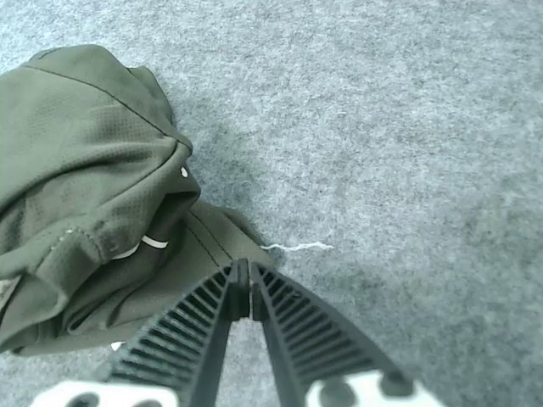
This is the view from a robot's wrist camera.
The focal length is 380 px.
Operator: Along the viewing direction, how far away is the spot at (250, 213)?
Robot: The spot at (250, 213) sits 0.194 m from the camera.
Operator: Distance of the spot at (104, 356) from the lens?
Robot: Relative to the camera, the spot at (104, 356) sits at a depth of 0.178 m.
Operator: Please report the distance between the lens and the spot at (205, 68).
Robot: The image puts the spot at (205, 68) at a depth of 0.245 m.
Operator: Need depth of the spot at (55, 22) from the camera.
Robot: From the lens, the spot at (55, 22) is about 0.296 m away.
